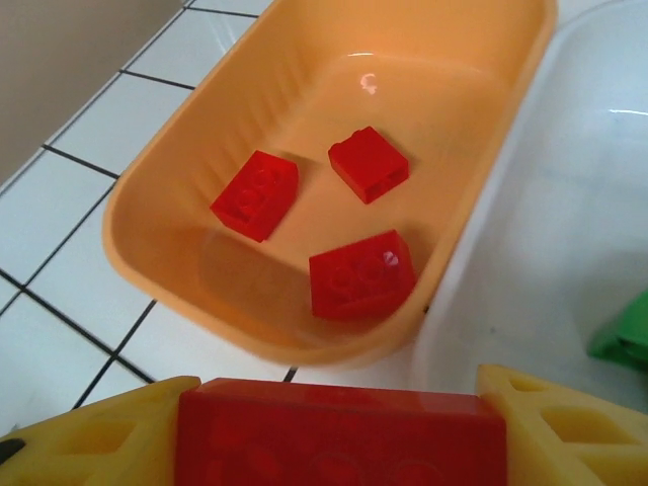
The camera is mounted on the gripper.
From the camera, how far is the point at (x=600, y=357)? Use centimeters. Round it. Estimated at 17 centimeters.
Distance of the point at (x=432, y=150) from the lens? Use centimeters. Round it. Its depth is about 24 centimeters.
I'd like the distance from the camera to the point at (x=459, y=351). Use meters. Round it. Depth: 0.18 meters.
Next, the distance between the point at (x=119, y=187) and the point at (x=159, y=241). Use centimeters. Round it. About 3 centimeters.
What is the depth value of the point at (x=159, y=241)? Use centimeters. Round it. Approximately 21 centimeters.
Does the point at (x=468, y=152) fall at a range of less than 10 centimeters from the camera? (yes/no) no
